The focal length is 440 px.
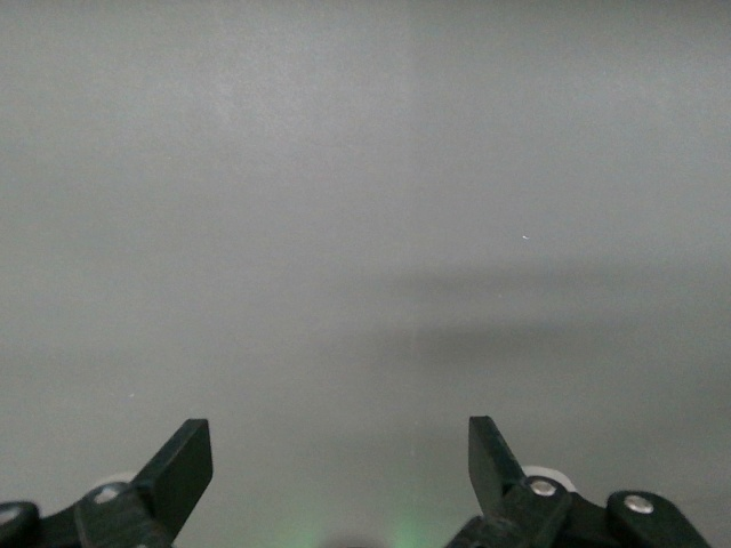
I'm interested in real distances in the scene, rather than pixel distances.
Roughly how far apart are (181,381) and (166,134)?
1.025 ft

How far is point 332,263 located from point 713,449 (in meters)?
0.589

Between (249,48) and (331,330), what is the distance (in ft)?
1.116

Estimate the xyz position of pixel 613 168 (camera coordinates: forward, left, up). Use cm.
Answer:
(51.8, -28.9, 13.0)

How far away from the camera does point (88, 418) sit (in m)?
0.595

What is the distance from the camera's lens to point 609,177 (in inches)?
20.50

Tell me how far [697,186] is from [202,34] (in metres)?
0.596

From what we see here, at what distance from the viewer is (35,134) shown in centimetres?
50.4

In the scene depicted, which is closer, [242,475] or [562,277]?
[562,277]

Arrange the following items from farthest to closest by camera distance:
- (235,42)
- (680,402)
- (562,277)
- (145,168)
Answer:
1. (680,402)
2. (562,277)
3. (145,168)
4. (235,42)

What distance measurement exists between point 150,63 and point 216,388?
1.310 ft

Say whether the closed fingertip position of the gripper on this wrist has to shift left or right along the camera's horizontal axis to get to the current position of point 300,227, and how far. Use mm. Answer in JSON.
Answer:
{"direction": "left", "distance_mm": 71}

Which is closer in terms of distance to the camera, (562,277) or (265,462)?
(562,277)

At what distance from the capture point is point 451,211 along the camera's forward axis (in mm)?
529

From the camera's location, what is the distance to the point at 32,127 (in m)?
0.502

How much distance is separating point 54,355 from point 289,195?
14.83 inches

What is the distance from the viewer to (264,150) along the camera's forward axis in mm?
510

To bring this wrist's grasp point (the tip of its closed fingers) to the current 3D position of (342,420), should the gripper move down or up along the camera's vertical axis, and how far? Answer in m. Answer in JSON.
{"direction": "down", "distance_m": 0.129}

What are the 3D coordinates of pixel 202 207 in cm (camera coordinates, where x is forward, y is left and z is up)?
(52.6, 19.8, 8.5)

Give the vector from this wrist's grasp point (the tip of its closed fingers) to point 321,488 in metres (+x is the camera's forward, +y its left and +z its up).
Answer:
(0.461, 0.057, -0.235)

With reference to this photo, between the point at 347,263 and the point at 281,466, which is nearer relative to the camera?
the point at 347,263

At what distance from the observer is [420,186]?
0.521 m

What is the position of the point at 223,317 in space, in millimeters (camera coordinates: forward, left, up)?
(561, 185, -49)

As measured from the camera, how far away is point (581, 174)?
1.704ft

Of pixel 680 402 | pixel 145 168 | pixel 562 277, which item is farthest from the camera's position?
pixel 680 402

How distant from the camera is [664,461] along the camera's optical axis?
61.8 centimetres

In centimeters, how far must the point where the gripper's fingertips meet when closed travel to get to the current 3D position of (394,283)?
39.3
